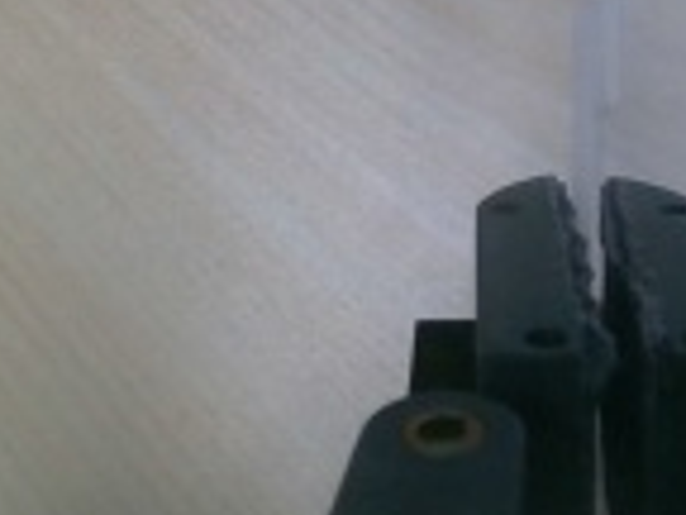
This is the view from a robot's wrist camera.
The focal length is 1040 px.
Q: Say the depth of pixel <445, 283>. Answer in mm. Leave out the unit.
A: 120
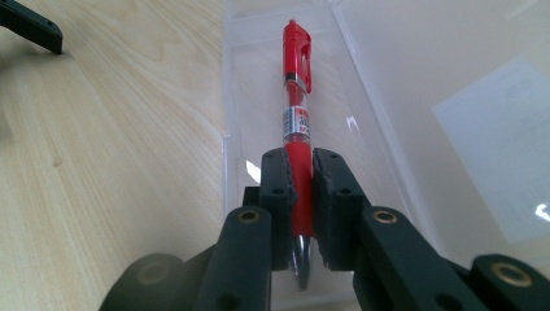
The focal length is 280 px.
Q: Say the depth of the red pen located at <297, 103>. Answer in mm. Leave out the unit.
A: 113
